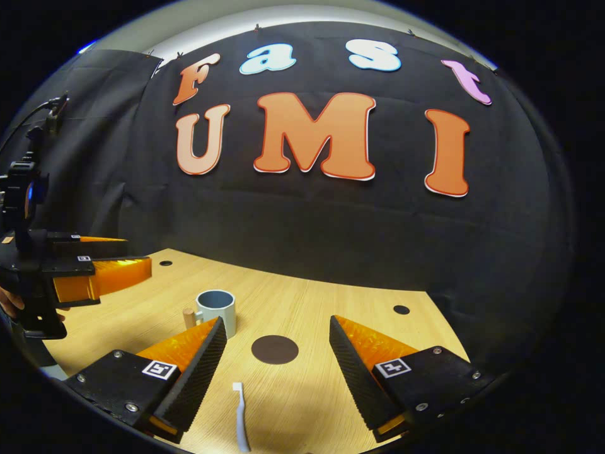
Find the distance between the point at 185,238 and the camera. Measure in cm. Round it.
76 centimeters

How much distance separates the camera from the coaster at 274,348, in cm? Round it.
31 centimeters

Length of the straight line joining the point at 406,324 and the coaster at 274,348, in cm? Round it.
33 centimeters

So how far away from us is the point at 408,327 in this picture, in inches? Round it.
15 inches

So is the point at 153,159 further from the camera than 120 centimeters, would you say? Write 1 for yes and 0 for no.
0

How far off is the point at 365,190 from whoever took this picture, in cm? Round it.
52 centimeters

